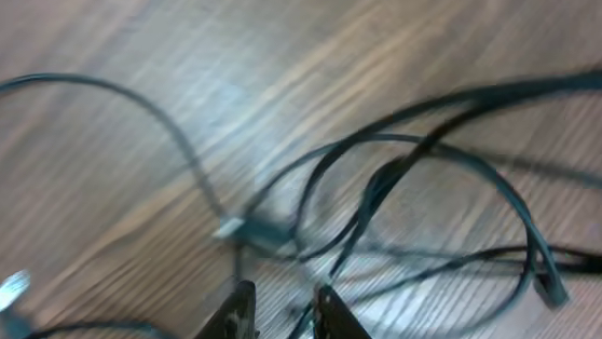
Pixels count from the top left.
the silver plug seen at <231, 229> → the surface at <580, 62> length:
310 mm
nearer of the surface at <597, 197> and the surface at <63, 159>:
The surface at <63, 159>
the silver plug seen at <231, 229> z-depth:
226 mm
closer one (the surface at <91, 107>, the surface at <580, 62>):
The surface at <91, 107>
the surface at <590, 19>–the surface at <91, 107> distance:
386 mm
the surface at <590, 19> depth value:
296 mm
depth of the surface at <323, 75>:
243 mm
